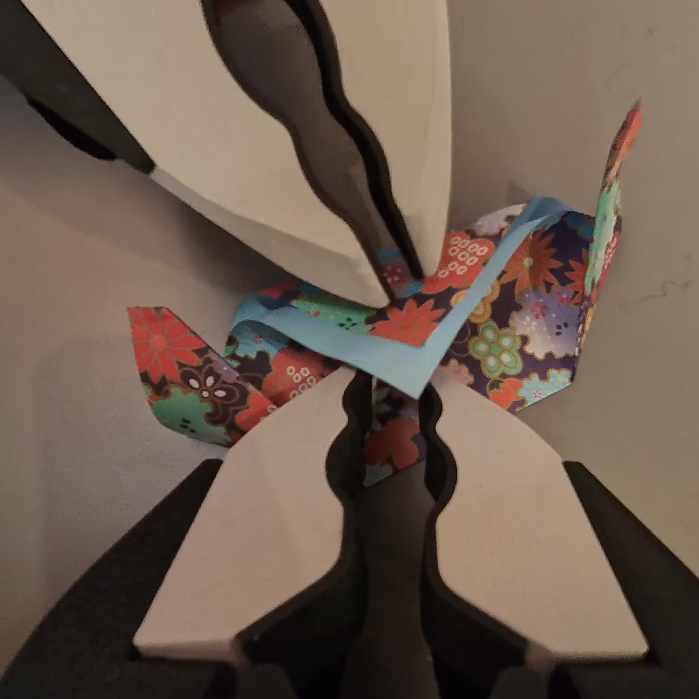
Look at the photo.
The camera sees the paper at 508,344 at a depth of 147 millimeters.
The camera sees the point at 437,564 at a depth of 69 millimeters.
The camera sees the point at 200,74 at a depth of 96 millimeters.
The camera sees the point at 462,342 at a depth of 148 millimeters.
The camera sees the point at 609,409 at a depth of 139 millimeters.
